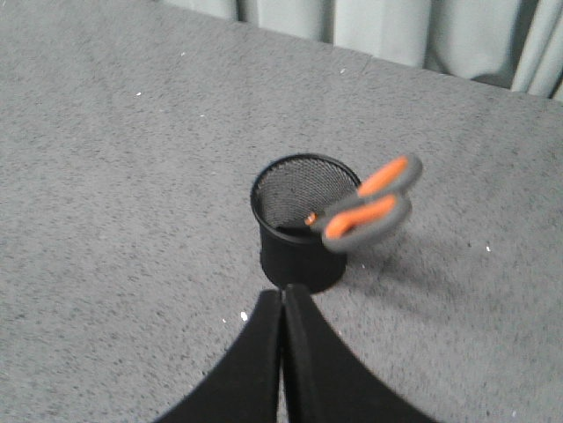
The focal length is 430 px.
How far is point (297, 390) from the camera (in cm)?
7.5
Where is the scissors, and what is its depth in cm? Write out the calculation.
Pixel: (366, 215)
Opposite edges: (323, 241), (416, 180)
Apparent size = √((416 − 323)² + (241 − 180)²) = 111 px
Actual size ≈ 7.2 cm
Depth = focal length × actual size / apparent size = 430 × 7.2 / 111 = 27.9 cm
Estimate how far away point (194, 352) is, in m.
0.352
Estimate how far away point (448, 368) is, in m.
0.343
